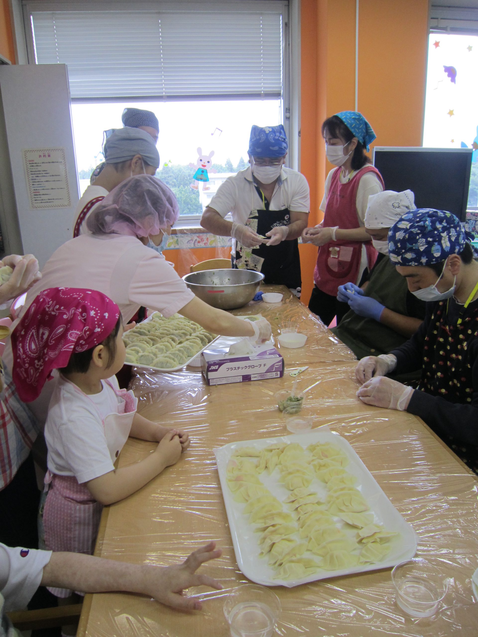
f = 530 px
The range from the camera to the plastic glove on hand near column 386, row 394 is 1455 millimetres.
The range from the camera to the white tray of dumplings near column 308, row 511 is 1088 millimetres.
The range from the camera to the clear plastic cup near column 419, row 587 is 943 millimetres.
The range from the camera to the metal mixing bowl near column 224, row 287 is 2251 millimetres.
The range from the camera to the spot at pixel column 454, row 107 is 4009 millimetres.
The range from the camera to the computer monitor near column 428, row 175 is 3141 millimetres.
